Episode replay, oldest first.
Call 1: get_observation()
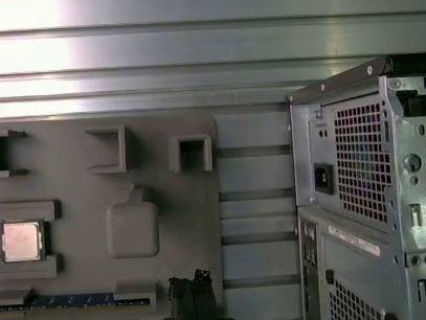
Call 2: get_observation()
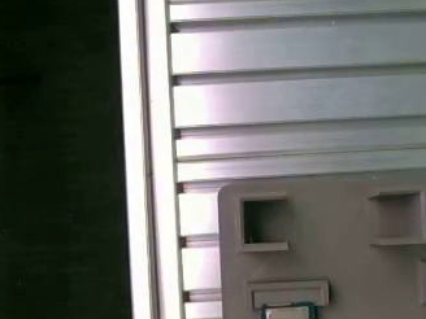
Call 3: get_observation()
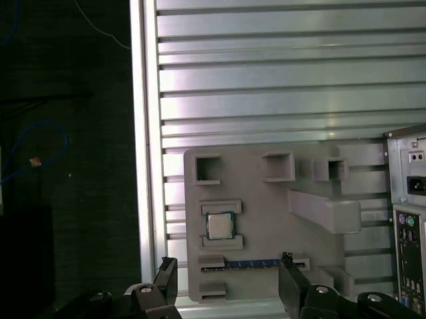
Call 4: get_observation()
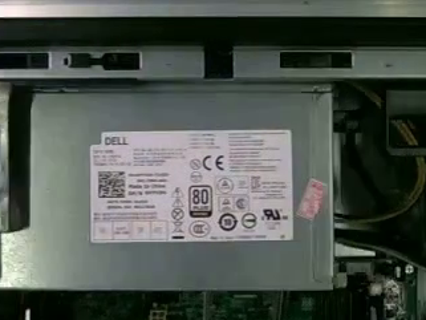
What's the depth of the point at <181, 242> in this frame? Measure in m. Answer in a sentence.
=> The image puts the point at <181, 242> at a depth of 0.201 m.
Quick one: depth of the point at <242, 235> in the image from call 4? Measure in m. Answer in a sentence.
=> In camera coordinates, the point at <242, 235> in the image from call 4 has a depth of 0.202 m.
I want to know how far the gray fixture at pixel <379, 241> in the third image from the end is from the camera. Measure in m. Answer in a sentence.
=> The distance between the camera and the gray fixture at pixel <379, 241> in the third image from the end comes out to 0.321 m.
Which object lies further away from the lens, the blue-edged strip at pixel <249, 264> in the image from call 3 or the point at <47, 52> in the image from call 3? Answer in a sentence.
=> Of the blue-edged strip at pixel <249, 264> in the image from call 3 and the point at <47, 52> in the image from call 3, the one farther from the camera is the point at <47, 52> in the image from call 3.
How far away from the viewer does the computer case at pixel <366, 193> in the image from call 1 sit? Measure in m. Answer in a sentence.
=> Along the camera's viewing axis, the computer case at pixel <366, 193> in the image from call 1 is 0.286 m out.
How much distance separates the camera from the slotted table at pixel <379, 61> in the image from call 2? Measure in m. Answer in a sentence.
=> In camera coordinates, the slotted table at pixel <379, 61> in the image from call 2 has a depth of 0.380 m.
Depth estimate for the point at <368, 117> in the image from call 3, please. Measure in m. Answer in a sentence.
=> The camera sees the point at <368, 117> in the image from call 3 at a depth of 0.378 m.
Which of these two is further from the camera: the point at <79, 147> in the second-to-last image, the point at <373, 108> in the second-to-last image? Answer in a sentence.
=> Comparing how far the point at <79, 147> in the second-to-last image and the point at <373, 108> in the second-to-last image are from the camera, the farther is the point at <79, 147> in the second-to-last image.
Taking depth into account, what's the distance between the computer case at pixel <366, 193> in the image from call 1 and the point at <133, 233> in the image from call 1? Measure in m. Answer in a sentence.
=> A straight line from the computer case at pixel <366, 193> in the image from call 1 to the point at <133, 233> in the image from call 1 would be 0.157 m long.
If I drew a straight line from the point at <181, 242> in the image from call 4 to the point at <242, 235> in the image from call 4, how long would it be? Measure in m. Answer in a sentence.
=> A string stretched from the point at <181, 242> in the image from call 4 to the point at <242, 235> in the image from call 4 would measure 0.024 m.
